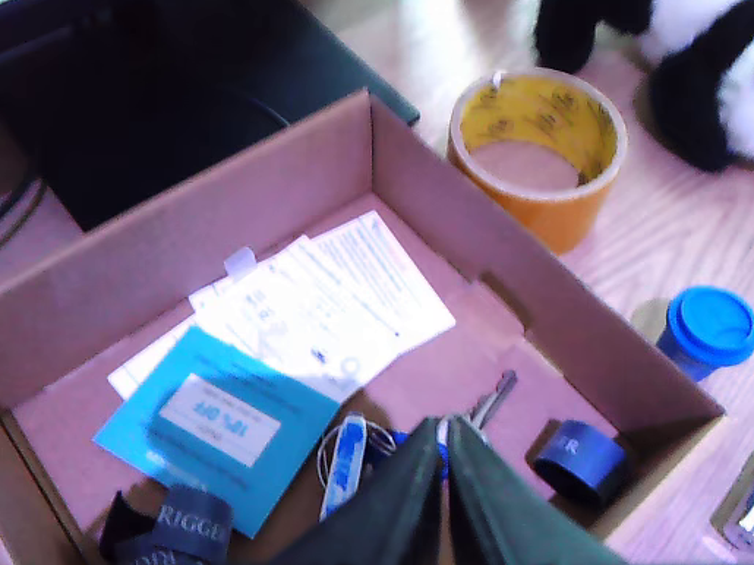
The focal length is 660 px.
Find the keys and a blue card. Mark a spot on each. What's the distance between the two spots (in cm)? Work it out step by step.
Keys: pixel (350, 455), depth ≈ 25.8 cm
Blue card: pixel (213, 417), depth ≈ 27.5 cm
Gap in the image plane ≈ 6.0 cm
Depth gap = 27.5 - 25.8 = 1.7 cm
Straight-line distance = √(gap in the image plane² + depth gap²) = √(6.0² + 1.7²) = 6.2 cm
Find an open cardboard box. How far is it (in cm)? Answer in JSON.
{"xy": [557, 300], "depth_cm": 27.1}
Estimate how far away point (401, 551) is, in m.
0.086
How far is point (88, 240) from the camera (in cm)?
24.1
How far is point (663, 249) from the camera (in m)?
0.343
